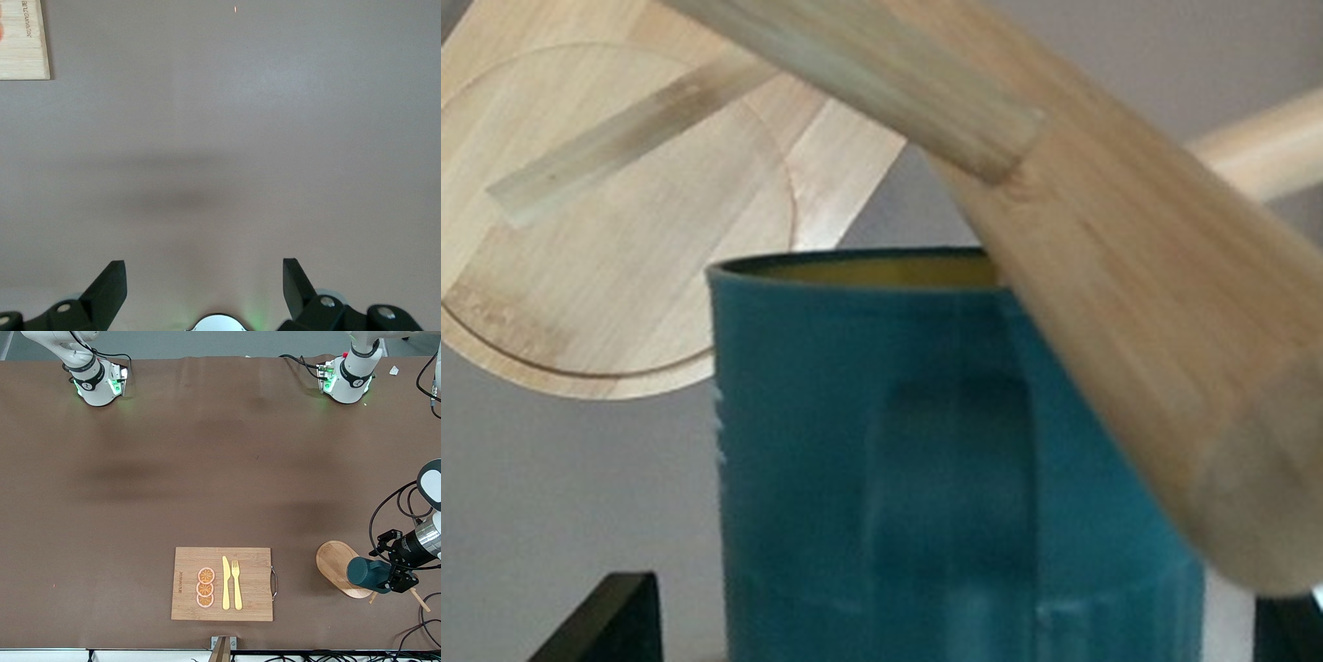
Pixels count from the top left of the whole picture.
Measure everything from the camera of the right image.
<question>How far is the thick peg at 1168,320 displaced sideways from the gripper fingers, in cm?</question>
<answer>Right: 2.2 centimeters</answer>
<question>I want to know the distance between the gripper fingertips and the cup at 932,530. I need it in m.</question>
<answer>0.059 meters</answer>
